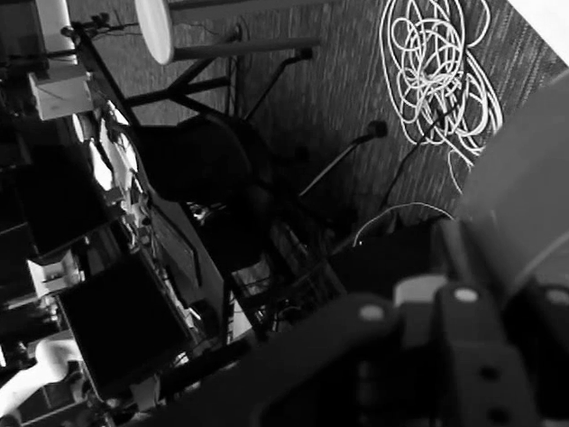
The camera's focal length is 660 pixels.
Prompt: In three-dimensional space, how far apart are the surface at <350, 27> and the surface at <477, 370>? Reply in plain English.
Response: Roughly 2.73 metres.

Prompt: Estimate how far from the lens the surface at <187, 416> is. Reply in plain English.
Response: 0.09 metres.

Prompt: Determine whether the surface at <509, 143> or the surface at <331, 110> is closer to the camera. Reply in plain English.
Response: The surface at <509, 143>, by the look of it.

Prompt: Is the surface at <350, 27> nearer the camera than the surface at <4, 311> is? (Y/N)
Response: Y.

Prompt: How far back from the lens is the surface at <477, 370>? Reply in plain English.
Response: 0.09 metres, roughly.

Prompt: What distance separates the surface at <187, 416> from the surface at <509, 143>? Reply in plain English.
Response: I get 0.09 metres.

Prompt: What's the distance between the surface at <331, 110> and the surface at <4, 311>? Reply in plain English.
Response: Around 5.41 metres.

